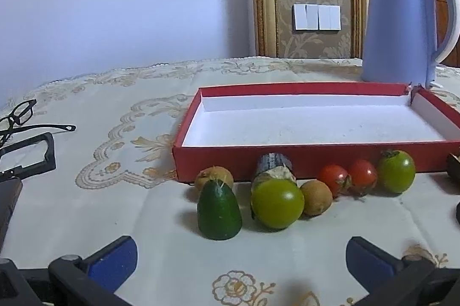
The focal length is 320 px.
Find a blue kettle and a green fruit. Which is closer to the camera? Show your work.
Blue kettle: at (401, 51), depth ≈ 48.6 cm
Green fruit: at (219, 218), depth ≈ 20.2 cm
Depths: 20.2 < 48.6
Closer to the camera: green fruit
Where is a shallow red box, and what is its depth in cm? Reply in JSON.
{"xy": [315, 123], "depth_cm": 37.5}
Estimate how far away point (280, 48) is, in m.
1.004
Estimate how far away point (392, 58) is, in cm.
49.9
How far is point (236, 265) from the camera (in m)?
0.189
